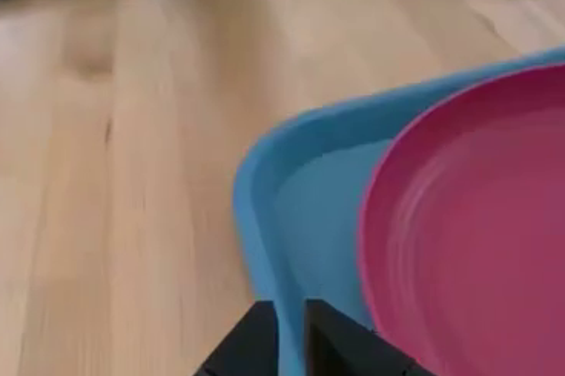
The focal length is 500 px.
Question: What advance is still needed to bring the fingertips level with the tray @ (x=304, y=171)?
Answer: The forward distance from the fingertips along the tool axis to the tray @ (x=304, y=171) is 19.3 cm.

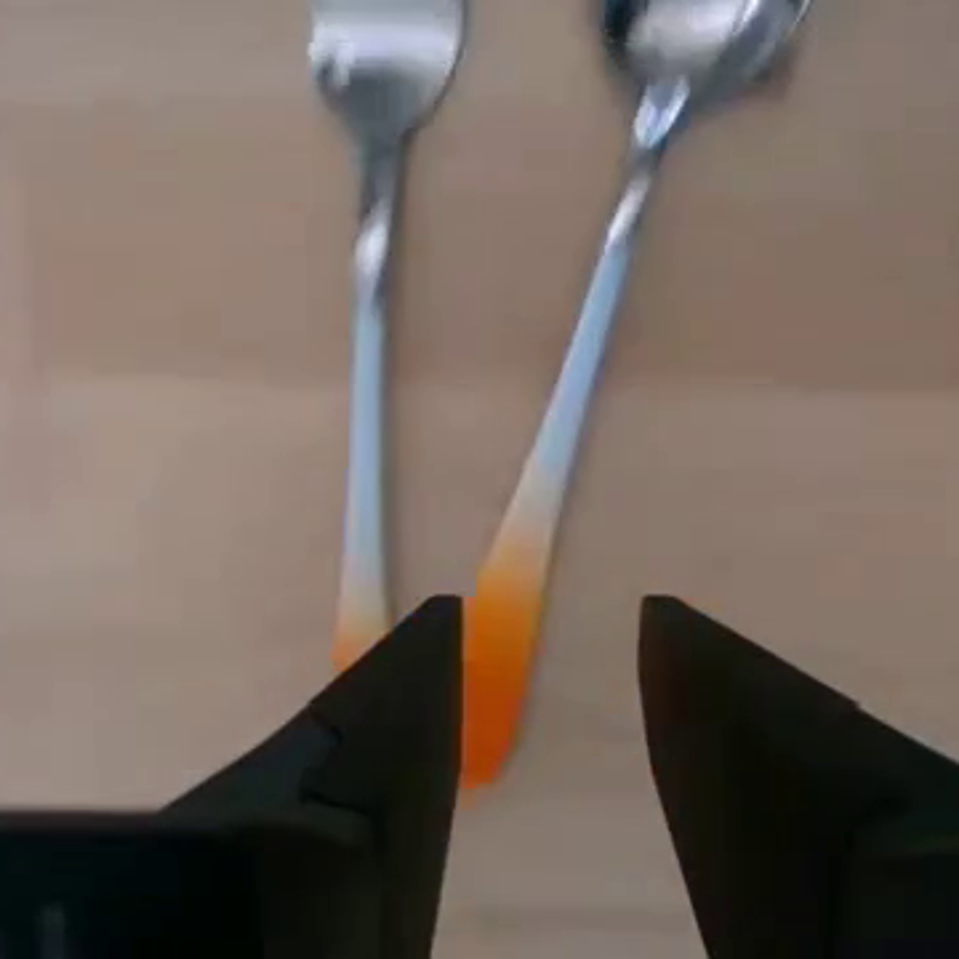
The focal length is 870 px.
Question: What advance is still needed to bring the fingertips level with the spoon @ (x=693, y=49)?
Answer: The forward distance from the fingertips along the tool axis to the spoon @ (x=693, y=49) is 4.9 cm.

